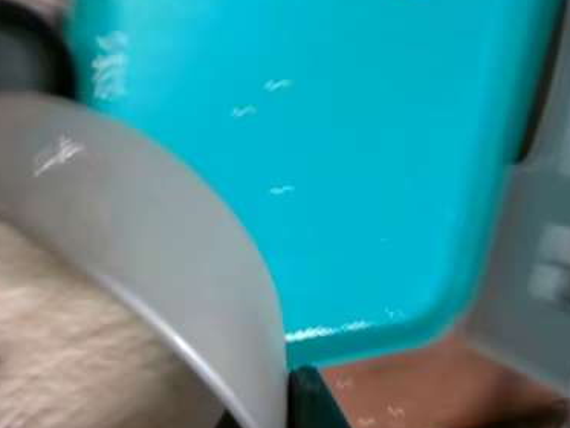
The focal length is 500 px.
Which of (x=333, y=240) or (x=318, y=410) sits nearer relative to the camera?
(x=318, y=410)

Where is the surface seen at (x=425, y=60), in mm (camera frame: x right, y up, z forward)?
(91, 99, 319)

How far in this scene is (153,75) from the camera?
0.772ft

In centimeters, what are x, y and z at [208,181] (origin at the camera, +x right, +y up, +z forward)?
(-4.1, 1.8, 26.6)

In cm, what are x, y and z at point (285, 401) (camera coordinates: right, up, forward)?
(0.0, -3.1, 8.1)

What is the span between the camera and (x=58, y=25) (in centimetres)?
20.5

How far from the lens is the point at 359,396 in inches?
15.19

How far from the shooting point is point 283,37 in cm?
26.3

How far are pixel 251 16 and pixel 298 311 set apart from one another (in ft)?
0.599

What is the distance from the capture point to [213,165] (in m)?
0.265

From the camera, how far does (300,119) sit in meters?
0.284

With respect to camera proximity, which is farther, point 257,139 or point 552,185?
point 552,185

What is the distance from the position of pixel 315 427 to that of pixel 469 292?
1.243 ft

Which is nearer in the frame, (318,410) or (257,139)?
(318,410)

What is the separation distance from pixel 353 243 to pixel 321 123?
0.088m

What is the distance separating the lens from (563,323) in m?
0.366

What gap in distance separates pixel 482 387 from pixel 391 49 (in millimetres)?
339

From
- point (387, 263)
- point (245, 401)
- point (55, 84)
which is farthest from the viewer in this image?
point (387, 263)

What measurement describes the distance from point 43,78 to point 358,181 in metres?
0.189

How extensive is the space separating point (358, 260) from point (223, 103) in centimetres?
14.7

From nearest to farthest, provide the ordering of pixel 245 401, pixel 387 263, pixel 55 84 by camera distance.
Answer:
pixel 245 401, pixel 55 84, pixel 387 263

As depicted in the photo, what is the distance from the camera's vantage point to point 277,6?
0.257 metres

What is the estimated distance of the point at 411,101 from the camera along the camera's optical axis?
0.323 m
